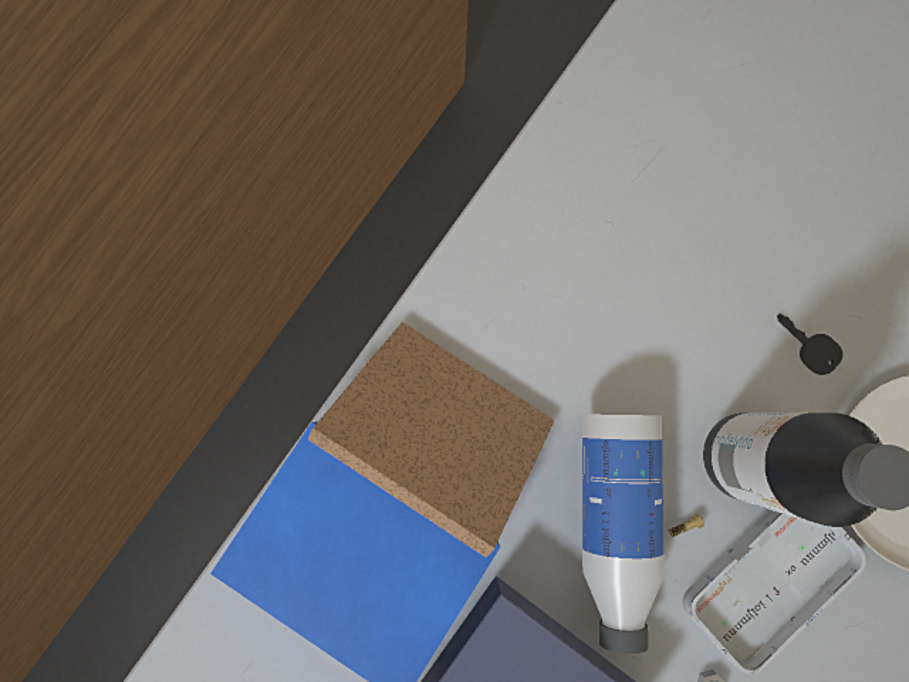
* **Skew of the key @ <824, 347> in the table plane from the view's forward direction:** 50°
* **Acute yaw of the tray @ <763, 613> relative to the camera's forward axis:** 43°
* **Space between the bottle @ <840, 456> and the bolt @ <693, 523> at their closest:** 0.9 in
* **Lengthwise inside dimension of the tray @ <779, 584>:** 4.2 in
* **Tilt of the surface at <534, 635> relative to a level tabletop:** 0°
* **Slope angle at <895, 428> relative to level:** 0°
